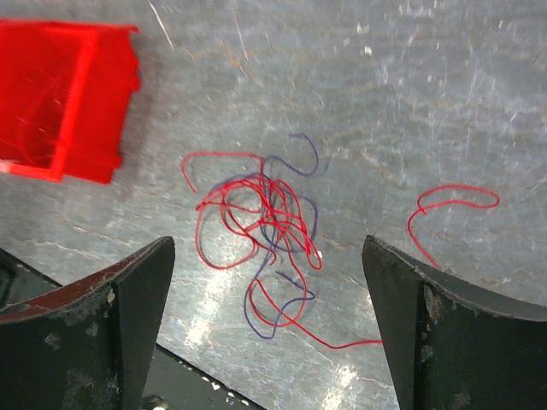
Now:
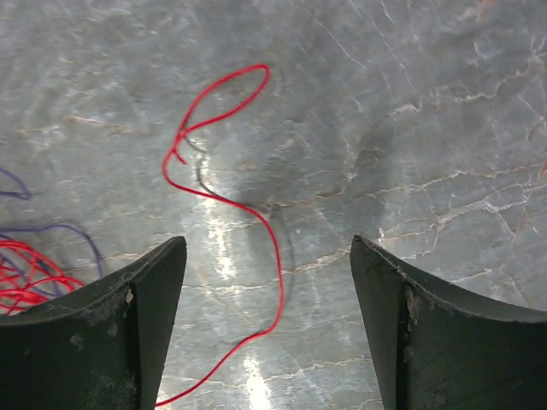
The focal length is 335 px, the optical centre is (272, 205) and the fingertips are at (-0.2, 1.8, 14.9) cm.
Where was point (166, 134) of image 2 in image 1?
[410, 193]
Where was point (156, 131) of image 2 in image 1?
[405, 188]
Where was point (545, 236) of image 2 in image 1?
out of view
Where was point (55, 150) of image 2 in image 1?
[336, 161]
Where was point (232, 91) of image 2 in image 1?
[464, 195]
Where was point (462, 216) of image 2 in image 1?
out of view
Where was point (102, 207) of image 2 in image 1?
[340, 206]
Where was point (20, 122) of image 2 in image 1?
[328, 136]
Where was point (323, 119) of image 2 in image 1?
[507, 239]
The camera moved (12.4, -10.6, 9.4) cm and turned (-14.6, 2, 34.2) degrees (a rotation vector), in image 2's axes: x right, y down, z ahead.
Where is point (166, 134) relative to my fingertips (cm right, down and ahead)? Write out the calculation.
In image 1: (410, 193)
Lens distortion: small
Without the rotation = (410, 193) rotated by (14.6, -2, -34.2) degrees = (348, 32)
Disparity in x = 348 - 166 = 182 px
Pixels from centre = 348 - 272 = 76 px
Depth = (focal length × move right - pixels from centre × move ahead) / disparity = (335 × 12.4 - 76 × 9.4) / 182 = (4154 - 714.4) / 182 = 3439.6 / 182 = 18.9 cm
Right of the camera = (x - centre x) × depth / focal length = (166 - 272) × 18.9 / 335 = -6.0 cm
Down from the camera = (y - centre y) × depth / focal length = (134 - 205) × 18.9 / 335 = -4.0 cm
From the fingertips = (right, down, depth) - fingertips = (-6.0, -4.0, 18.9) - (-0.2, 1.8, 14.9) = (-5.8, -5.8, 4.0) cm
Would closing now pinch that exact spot? no
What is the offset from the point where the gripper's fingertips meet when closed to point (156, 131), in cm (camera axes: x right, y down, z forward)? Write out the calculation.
In image 1: (405, 188)
Lens distortion: small
Without the rotation = (405, 188) rotated by (14.6, -2, -34.2) degrees = (341, 30)
Disparity in x = 341 - 156 = 185 px
Pixels from centre = 341 - 272 = 69 px
Depth = (focal length × move right - pixels from centre × move ahead) / disparity = (335 × 12.4 - 69 × 9.4) / 185 = (4154 - 648.6) / 185 = 3505.4 / 185 = 18.9 cm
Right of the camera = (x - centre x) × depth / focal length = (156 - 272) × 18.9 / 335 = -6.5 cm
Down from the camera = (y - centre y) × depth / focal length = (131 - 205) × 18.9 / 335 = -4.2 cm
From the fingertips = (right, down, depth) - fingertips = (-6.5, -4.2, 18.9) - (-0.2, 1.8, 14.9) = (-6.3, -6.0, 4.0) cm
Would closing now pinch that exact spot? no
